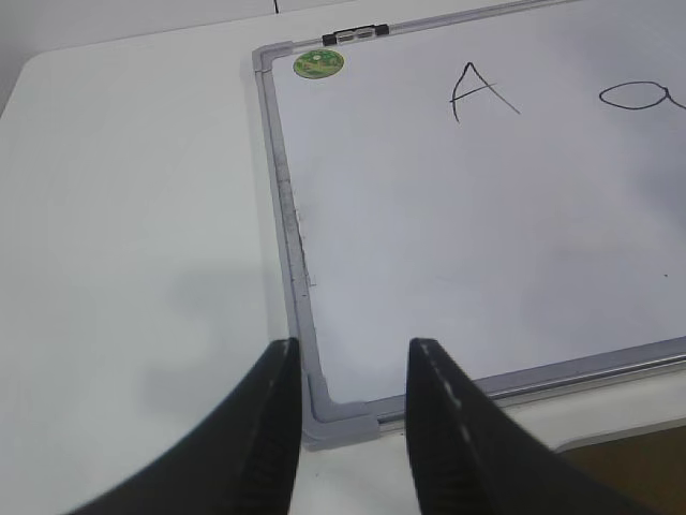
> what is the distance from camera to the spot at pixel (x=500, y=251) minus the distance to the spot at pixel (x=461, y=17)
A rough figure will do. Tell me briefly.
Around -22 cm, I think.
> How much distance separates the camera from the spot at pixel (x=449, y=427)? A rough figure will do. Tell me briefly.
That's 8 cm.
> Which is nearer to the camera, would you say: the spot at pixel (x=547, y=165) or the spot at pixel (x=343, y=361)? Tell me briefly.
The spot at pixel (x=343, y=361), it seems.
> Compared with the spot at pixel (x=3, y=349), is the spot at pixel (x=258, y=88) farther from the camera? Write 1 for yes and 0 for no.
1
